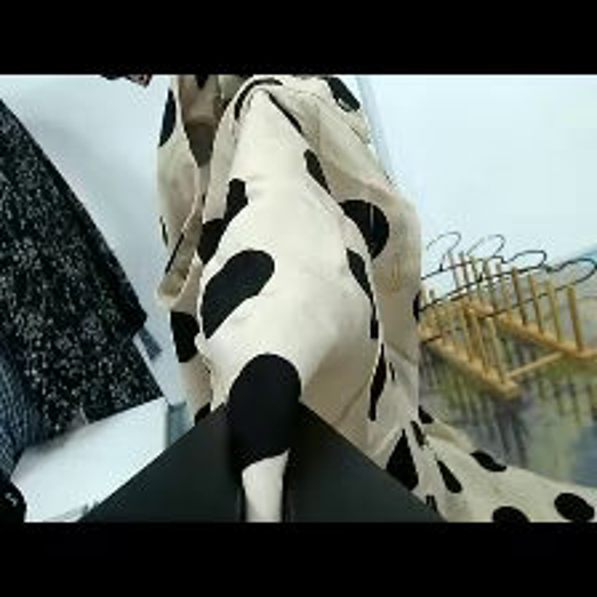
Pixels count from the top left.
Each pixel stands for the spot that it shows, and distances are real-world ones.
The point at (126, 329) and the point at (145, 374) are 129 mm apart.
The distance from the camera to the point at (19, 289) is 1063 mm.
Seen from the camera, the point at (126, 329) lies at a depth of 1411 mm.
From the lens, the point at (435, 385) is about 823 mm away.
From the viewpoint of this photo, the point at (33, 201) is 1167 mm away.
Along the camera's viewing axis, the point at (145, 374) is 1350 mm out.
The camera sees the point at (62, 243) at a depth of 1231 mm.
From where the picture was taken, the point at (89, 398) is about 1184 mm away.
